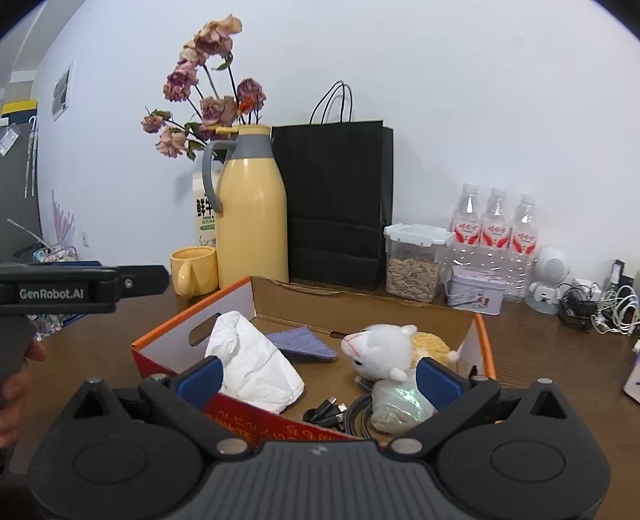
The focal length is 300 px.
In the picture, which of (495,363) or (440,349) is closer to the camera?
(440,349)

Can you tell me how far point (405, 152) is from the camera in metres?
0.567

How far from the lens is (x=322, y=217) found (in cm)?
58.1

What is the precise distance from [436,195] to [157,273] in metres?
0.566

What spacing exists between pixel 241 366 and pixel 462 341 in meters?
0.271

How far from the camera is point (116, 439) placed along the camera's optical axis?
4.9 cm

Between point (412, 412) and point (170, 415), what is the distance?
195 mm

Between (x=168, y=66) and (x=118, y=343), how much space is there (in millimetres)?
948

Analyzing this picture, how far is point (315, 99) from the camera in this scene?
23.47 inches

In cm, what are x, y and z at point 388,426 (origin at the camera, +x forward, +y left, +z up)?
(21.6, -5.4, -11.0)

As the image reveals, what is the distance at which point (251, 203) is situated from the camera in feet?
1.579

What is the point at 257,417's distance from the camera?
0.196 meters

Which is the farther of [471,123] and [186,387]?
[471,123]

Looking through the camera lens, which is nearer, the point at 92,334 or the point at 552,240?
the point at 92,334

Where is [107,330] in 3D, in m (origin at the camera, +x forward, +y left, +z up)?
(0.403, 0.359, -0.070)

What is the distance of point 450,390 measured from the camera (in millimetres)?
99

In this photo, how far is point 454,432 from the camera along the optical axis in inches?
2.39

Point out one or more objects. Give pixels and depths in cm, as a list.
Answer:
- counter (540, 359): 34.2 cm
